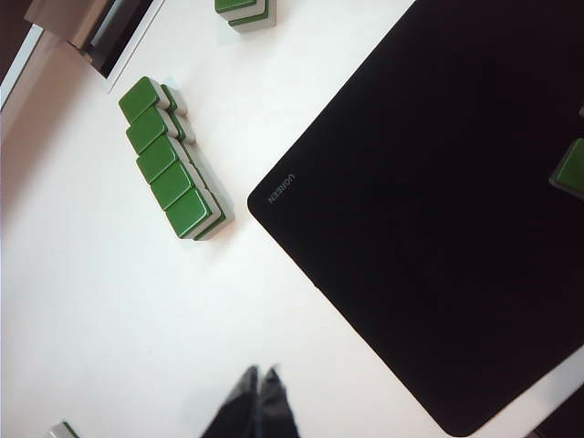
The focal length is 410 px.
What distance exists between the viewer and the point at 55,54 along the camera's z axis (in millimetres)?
548

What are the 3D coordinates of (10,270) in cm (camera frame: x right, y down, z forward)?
(-39.2, 6.8, 56.4)

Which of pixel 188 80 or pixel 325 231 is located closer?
pixel 325 231

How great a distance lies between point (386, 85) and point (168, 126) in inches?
8.57

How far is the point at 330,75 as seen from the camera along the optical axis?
0.397 m

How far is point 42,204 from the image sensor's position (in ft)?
1.788

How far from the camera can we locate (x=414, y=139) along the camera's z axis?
361mm

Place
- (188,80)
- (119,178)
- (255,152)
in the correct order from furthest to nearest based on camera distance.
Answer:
1. (119,178)
2. (188,80)
3. (255,152)

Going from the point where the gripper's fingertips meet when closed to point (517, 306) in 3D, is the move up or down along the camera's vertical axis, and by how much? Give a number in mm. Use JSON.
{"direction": "down", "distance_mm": 29}

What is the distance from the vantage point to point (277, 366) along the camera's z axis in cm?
40.5

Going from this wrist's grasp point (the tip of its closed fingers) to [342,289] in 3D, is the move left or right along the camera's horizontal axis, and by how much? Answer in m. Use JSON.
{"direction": "right", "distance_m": 0.049}

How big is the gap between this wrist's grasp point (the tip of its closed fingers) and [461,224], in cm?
28.8

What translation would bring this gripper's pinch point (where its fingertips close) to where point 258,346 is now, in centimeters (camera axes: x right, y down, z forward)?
(-3.2, 8.8, 31.9)

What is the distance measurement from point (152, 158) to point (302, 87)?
166 millimetres

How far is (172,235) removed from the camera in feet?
1.515

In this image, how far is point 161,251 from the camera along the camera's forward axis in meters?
0.467

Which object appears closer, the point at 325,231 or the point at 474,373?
the point at 474,373

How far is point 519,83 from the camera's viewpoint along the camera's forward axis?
331 mm

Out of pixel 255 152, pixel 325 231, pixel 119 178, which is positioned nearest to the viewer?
pixel 325 231

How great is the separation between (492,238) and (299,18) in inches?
10.86

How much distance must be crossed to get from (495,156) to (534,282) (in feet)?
0.338

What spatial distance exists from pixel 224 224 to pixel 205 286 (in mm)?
73

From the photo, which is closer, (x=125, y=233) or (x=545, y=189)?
(x=545, y=189)

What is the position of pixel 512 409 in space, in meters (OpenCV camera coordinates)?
(0.167, 0.148, 0.326)

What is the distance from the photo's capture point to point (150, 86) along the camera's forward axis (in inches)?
16.79

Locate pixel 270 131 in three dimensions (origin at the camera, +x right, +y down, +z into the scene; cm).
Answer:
(-3.0, -9.0, 42.0)

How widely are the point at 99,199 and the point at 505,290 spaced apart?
0.450m
